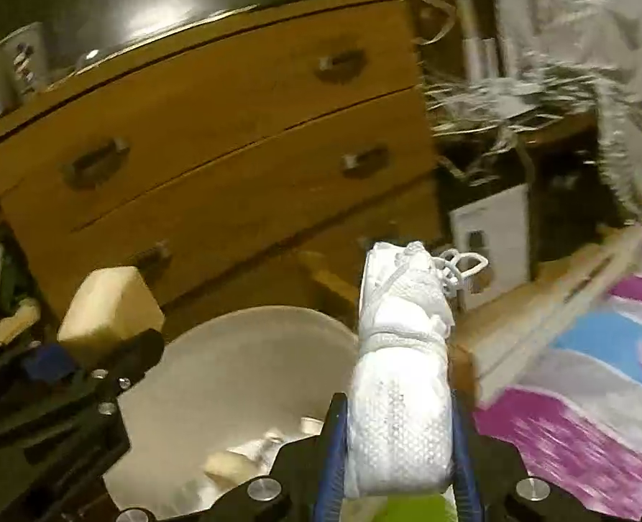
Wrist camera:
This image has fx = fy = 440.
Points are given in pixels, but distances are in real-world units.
the point at (443, 89)–the point at (281, 62) distance: 63.3 cm
the point at (443, 89) camera depth: 114.8 cm
depth reading for the point at (502, 235): 104.7 cm
